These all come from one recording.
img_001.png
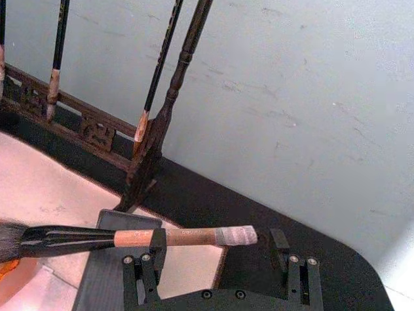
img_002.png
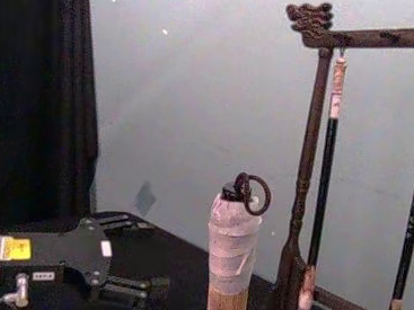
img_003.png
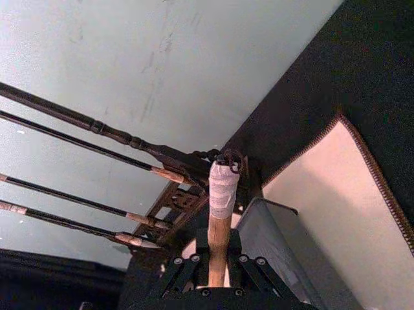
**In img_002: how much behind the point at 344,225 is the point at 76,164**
0.444 m

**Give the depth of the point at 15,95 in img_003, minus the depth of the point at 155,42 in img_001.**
-0.198 m

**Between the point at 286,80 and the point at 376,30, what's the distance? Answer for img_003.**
0.131 m

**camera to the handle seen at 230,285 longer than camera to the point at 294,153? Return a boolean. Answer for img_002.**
false

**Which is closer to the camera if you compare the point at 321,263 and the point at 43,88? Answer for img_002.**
the point at 321,263

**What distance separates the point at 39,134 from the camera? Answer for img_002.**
1.005 m

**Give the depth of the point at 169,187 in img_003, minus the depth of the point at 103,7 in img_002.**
-0.655 m

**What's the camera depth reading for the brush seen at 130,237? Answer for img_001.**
0.206 m

